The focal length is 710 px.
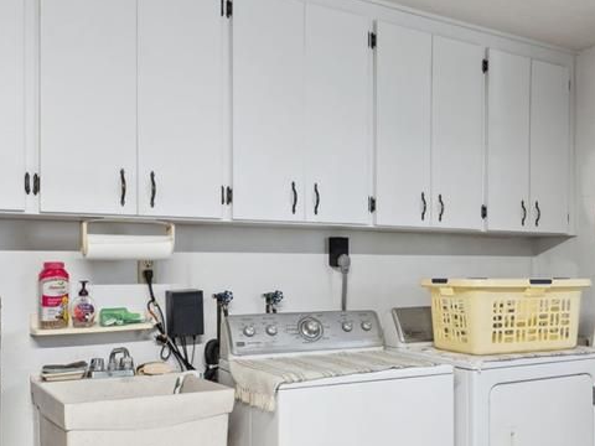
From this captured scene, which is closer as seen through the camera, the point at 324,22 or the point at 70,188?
the point at 70,188

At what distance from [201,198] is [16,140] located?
615 mm

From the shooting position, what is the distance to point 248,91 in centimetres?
285

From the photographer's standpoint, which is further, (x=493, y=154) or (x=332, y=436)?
(x=493, y=154)

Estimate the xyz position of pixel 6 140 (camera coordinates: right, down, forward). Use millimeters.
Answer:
(-899, -255, 2487)

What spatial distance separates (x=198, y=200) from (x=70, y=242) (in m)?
0.51

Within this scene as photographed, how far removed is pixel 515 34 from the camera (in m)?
3.51

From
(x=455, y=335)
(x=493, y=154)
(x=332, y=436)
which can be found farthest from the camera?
(x=493, y=154)

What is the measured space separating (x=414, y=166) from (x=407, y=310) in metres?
0.66

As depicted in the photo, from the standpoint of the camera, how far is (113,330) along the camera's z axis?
2.78 metres

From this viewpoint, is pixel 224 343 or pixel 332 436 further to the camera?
pixel 224 343

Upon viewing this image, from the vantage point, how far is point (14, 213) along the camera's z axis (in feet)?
8.26

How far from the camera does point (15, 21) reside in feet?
8.25

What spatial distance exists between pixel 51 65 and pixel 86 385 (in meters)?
1.10

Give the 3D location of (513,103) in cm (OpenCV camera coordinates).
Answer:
(109, -61, 350)

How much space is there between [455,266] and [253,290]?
117 cm

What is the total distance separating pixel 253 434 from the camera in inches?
99.3

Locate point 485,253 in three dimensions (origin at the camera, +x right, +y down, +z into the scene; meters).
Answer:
(1.04, 0.17, 3.82)

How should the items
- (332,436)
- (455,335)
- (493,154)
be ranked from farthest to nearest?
(493,154), (455,335), (332,436)

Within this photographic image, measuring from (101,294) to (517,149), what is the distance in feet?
6.75

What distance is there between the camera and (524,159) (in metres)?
3.53

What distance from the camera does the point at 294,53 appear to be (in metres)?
2.95

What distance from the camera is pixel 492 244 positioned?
3.84 meters
